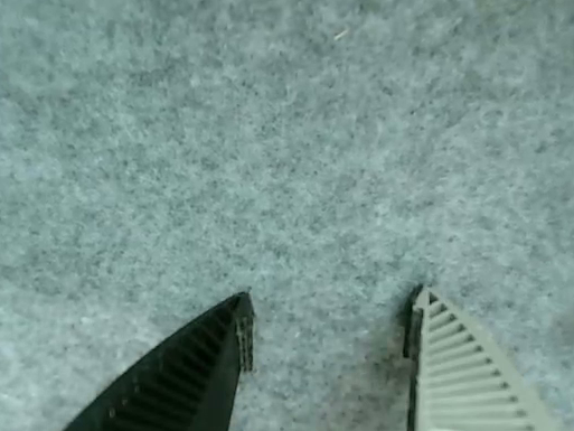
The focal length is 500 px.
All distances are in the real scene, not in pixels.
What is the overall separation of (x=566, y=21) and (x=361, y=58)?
47 millimetres

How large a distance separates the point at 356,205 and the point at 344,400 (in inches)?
2.14

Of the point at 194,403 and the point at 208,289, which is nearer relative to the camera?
the point at 194,403

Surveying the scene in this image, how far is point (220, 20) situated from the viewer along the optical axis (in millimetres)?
124

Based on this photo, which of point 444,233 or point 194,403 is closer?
point 194,403

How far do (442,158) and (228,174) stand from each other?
57 millimetres

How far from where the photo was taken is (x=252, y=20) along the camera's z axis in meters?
0.120

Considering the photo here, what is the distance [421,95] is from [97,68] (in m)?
0.084

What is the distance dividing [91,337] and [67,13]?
0.087m

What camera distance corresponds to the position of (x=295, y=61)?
12.5cm

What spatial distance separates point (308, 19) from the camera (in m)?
0.120

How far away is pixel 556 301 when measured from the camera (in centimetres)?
14.1

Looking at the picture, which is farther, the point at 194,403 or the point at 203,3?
the point at 203,3

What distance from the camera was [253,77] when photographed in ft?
0.435

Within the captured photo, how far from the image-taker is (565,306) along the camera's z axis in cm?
13.8

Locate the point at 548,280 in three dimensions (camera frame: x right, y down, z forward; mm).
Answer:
(73, 18, 142)

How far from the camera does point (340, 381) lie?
14.2cm

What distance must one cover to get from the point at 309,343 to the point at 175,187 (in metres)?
0.058

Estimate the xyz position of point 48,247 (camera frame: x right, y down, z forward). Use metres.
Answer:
(-0.066, 0.009, 0.139)

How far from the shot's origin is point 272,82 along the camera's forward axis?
13.2 cm

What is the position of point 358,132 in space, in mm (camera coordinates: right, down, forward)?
(19, -22, 136)
